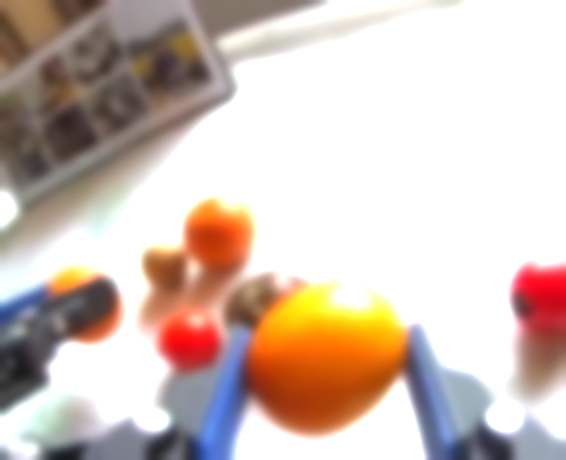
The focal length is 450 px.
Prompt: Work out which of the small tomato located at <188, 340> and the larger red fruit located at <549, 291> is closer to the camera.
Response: Looks like the larger red fruit.

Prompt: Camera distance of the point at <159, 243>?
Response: About 9.3 inches.

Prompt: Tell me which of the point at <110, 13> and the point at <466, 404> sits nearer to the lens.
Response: The point at <466, 404>, by the look of it.

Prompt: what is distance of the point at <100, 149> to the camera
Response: Somewhere near 16.8 inches.

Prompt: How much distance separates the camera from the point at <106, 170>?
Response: Around 16.2 inches.

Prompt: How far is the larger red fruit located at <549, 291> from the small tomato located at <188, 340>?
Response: I get 5.4 inches.

